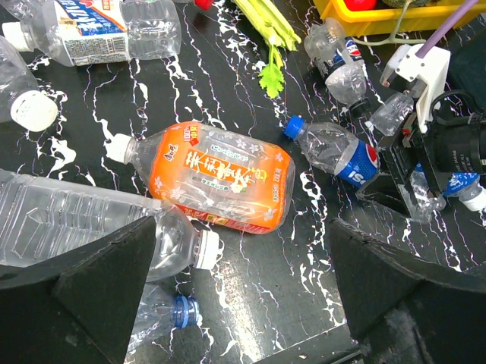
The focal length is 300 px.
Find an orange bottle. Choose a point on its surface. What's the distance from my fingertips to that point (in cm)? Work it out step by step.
Where the fingertips would meet: at (240, 223), depth ≈ 14.9 cm
Orange bottle: at (216, 178), depth ≈ 30.5 cm
Ahead = object depth − fingertip depth = 30.5 − 14.9 = 15.6 cm
Right of the fingertips ≈ -2.6 cm
Down from the fingertips ≈ -2.6 cm
Straight-line distance = √(ahead² + right² + down²) = √(15.6² + (-2.6)² + (-2.6)²) = 16.0 cm
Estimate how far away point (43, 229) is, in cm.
25.4
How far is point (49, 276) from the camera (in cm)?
7.2
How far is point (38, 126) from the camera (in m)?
0.31
